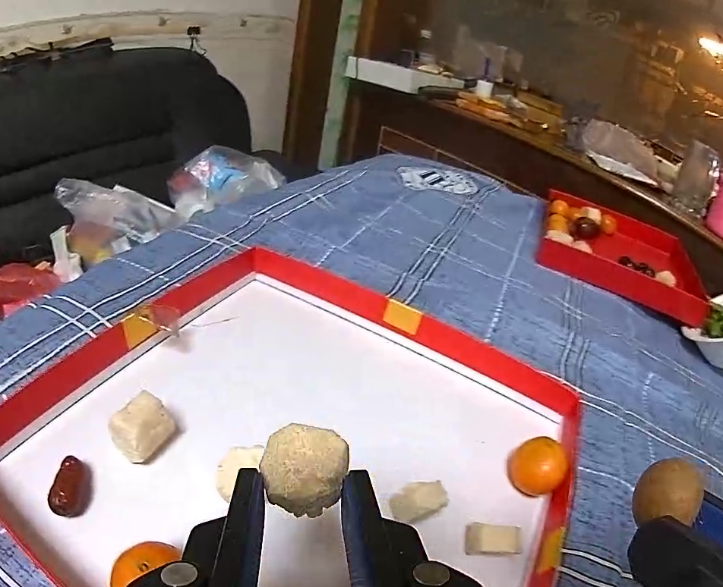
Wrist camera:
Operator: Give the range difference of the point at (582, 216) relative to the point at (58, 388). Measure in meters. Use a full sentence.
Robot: Measured from the camera, the point at (582, 216) sits behind the point at (58, 388) by 0.434 m.
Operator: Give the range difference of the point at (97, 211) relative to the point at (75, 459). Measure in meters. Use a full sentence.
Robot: Measured from the camera, the point at (97, 211) sits behind the point at (75, 459) by 0.583 m.
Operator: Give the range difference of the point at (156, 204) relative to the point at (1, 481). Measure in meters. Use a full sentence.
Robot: Measured from the camera, the point at (156, 204) sits behind the point at (1, 481) by 0.748 m.
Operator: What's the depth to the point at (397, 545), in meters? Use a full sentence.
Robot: The camera's distance to the point at (397, 545) comes out to 0.084 m.
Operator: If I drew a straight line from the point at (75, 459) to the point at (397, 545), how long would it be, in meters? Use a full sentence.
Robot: The distance separating the point at (75, 459) and the point at (397, 545) is roughly 0.166 m.
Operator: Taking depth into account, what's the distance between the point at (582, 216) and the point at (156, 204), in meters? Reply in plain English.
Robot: Straight-line distance, the point at (582, 216) to the point at (156, 204): 0.801 m.
